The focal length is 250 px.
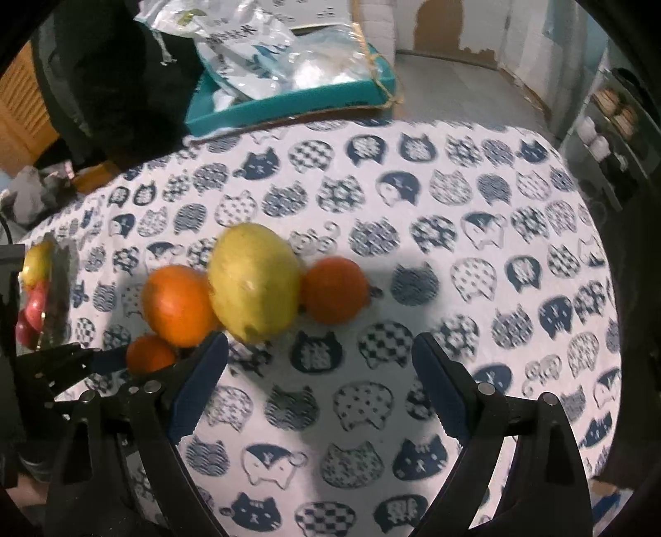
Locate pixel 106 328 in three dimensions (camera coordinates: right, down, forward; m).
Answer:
(-0.220, 0.063, 0.189)

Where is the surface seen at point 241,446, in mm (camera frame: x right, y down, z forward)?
(-59, 135, 150)

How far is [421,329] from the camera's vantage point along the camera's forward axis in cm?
17.3

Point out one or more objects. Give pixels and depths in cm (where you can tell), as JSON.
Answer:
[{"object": "blurred basket", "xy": [57, 289]}, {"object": "teal tray", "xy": [297, 98], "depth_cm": 32.2}]

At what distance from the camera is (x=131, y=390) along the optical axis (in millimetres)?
64

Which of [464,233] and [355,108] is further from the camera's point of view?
[355,108]

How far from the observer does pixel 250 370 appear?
7.01 inches

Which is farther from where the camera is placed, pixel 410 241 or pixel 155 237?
pixel 155 237

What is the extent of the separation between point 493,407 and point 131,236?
0.328m

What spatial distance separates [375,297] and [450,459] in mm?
142

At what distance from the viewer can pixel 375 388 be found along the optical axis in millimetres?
161

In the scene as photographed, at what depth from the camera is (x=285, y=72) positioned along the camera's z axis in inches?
13.21

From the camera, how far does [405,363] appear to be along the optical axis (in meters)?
0.165

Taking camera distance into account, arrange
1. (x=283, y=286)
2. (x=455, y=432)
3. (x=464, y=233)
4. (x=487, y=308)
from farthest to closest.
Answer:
1. (x=464, y=233)
2. (x=487, y=308)
3. (x=283, y=286)
4. (x=455, y=432)

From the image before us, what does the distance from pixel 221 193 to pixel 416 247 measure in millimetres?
190

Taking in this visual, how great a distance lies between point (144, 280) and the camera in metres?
0.211

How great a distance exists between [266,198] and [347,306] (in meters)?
0.130

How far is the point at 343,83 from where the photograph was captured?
0.306m
